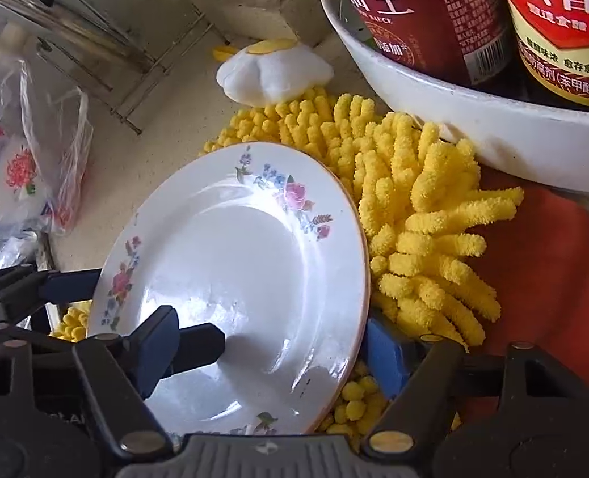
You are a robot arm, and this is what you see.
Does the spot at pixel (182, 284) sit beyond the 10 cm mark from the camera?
yes
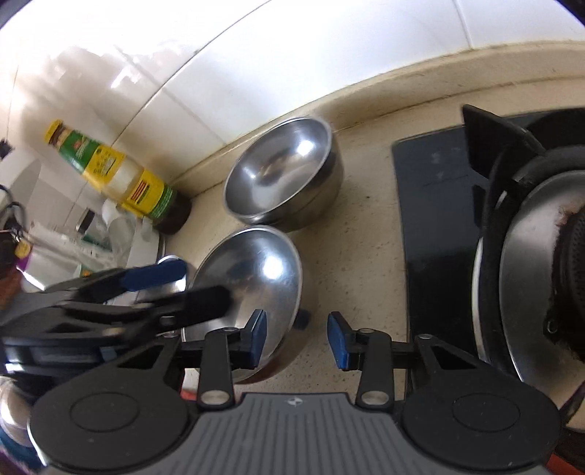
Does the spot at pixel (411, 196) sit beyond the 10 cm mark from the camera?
yes
